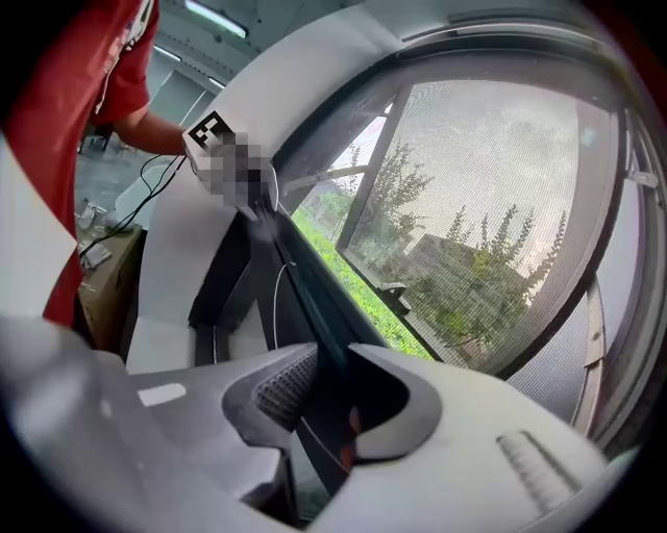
The distance from the camera to the point at 456,235 comes out to 32.8 cm.
Ranking the point at 433,340 and the point at 186,283 by depth, the farther comes out as the point at 186,283.
The depth of the point at 430,160 is 36.4 cm.
